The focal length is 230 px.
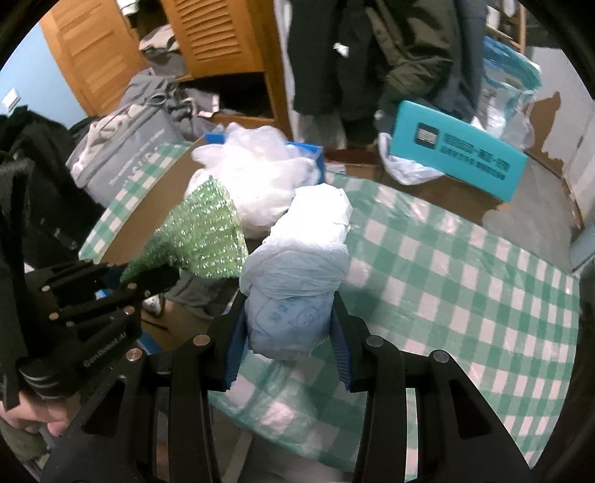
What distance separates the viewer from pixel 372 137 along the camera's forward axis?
0.786m

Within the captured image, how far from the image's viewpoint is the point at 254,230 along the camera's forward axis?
25.3 centimetres

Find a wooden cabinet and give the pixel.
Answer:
(208, 41)

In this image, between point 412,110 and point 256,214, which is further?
point 412,110

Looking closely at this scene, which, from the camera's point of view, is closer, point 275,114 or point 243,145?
point 243,145

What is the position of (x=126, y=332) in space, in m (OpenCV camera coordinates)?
(-0.088, 0.050, 0.096)

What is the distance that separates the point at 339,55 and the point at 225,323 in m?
0.611

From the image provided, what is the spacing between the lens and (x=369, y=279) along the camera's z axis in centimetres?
28.8

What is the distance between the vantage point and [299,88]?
50.7 cm

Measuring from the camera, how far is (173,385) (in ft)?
0.174

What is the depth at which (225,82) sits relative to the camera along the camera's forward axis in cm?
87.6

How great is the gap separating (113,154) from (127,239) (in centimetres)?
38.0

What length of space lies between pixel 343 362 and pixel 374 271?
0.235 metres

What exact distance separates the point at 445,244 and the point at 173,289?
1.265 ft

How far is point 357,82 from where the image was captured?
443 millimetres

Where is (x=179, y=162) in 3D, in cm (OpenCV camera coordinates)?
(-18.0, -12.9, 33.5)

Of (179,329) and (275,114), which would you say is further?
(275,114)

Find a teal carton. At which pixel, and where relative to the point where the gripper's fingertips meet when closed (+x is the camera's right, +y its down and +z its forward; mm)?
[461, 156], offset (382, -222, 245)

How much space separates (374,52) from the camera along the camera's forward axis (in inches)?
15.07
